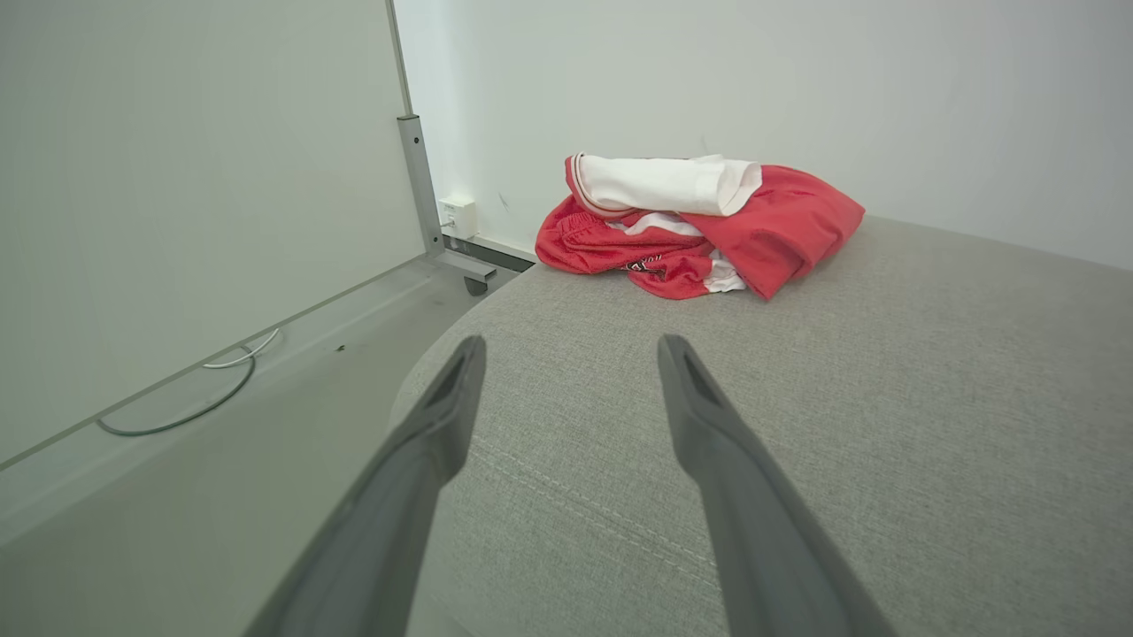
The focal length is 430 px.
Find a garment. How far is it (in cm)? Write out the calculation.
Pixel: (690, 255)
Edges: (544, 223), (847, 238)
Size in pixels = √((847 − 544)² + (238 − 223)²) = 303 px
Real size ≈ 25.4 cm
Depth = focal length × real size ÷ size in pixels = 430 × 25.4 ÷ 303 = 36.0 cm
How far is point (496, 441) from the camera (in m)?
0.26
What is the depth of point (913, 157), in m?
0.58
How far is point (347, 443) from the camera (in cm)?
75.7
